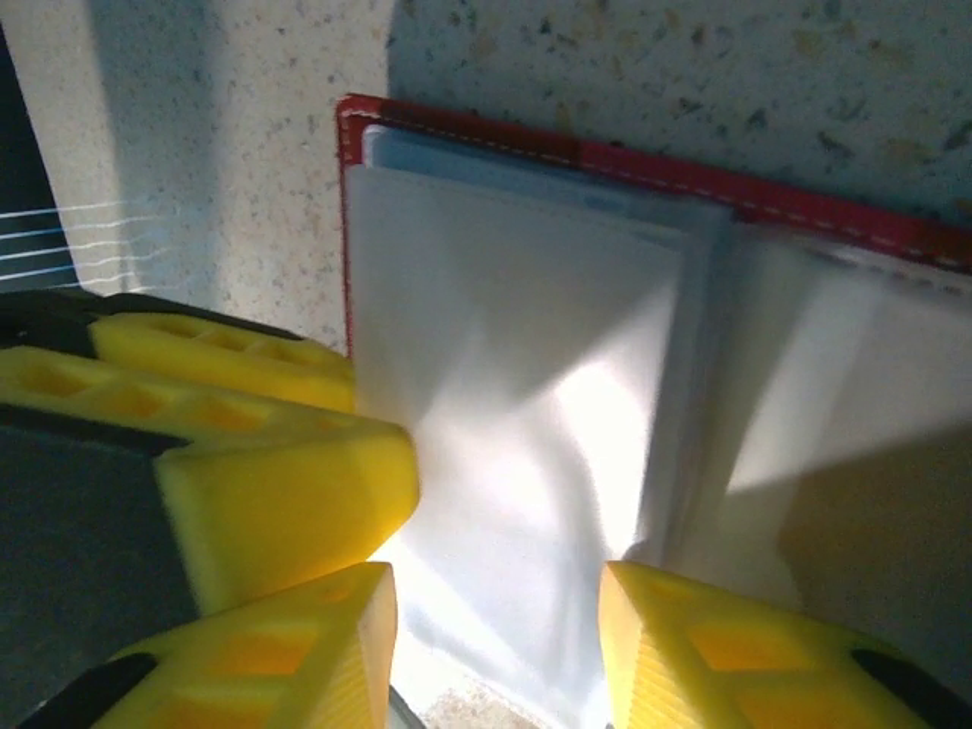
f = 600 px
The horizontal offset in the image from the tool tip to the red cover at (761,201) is 30 millimetres to the right.
